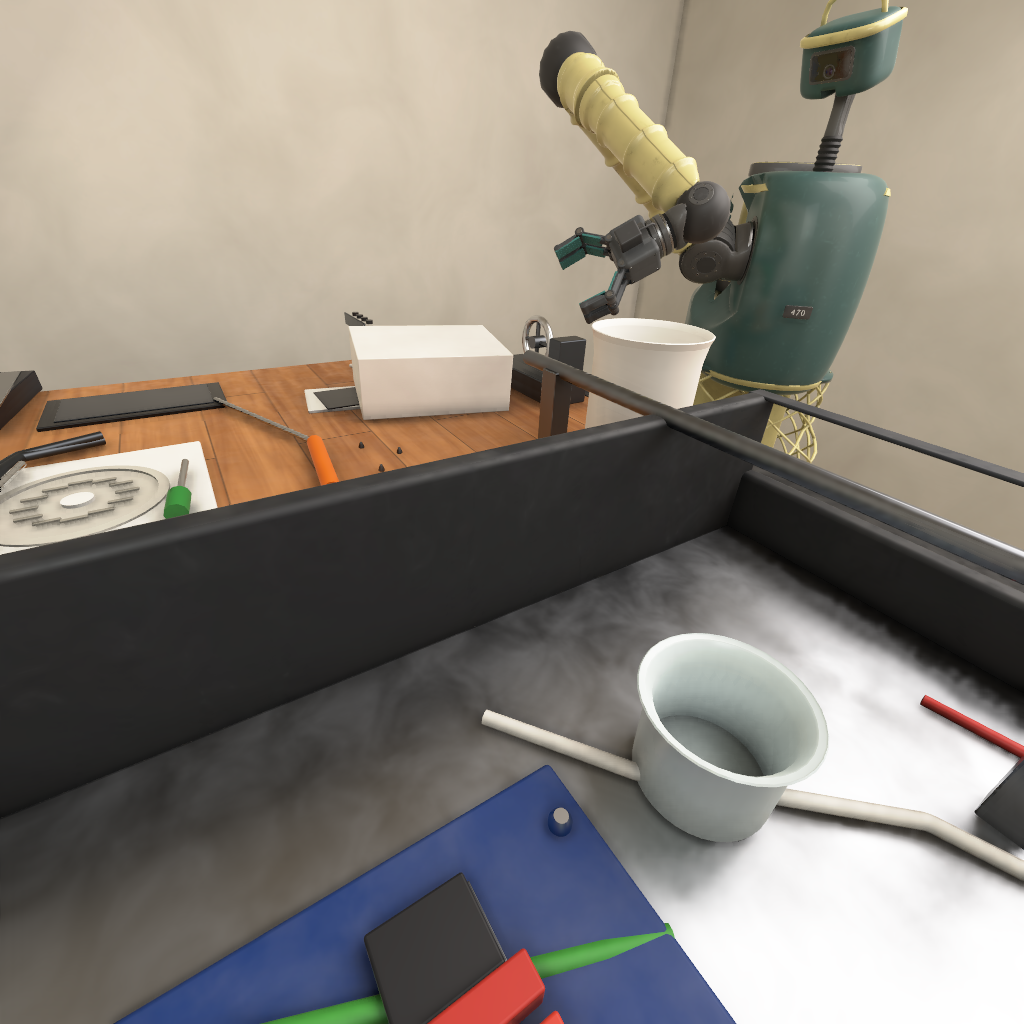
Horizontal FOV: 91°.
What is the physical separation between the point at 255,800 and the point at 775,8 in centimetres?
310.8

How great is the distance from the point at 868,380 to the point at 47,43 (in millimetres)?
3009

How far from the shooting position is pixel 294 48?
5.643ft

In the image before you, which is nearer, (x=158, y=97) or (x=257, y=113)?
(x=158, y=97)

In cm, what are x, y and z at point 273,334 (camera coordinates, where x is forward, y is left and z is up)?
(208.3, 98.9, 73.6)

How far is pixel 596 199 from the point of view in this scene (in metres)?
2.593

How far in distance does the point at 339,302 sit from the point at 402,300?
0.286m

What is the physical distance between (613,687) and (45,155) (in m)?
2.238

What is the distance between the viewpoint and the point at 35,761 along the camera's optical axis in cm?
32.8

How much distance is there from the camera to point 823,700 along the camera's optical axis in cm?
44.1

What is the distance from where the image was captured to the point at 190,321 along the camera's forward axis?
1.913 metres

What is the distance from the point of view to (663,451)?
539 millimetres

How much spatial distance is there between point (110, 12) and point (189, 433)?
156.3 cm

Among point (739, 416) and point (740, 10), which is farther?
point (740, 10)

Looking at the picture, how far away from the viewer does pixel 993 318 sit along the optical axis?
174.2cm

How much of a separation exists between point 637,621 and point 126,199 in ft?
7.065

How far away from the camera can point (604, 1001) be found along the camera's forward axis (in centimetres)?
25.9

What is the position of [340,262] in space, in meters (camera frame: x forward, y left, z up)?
(2.094, 0.715, 1.040)

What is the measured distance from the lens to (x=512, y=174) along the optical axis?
90.81 inches

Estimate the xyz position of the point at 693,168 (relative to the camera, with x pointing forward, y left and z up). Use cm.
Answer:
(79.7, -28.8, 54.5)

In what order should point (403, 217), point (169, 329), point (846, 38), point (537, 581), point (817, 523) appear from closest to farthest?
point (537, 581) < point (817, 523) < point (846, 38) < point (169, 329) < point (403, 217)

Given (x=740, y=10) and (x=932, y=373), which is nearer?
(x=932, y=373)

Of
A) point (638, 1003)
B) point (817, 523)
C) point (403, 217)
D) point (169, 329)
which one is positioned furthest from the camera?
point (403, 217)
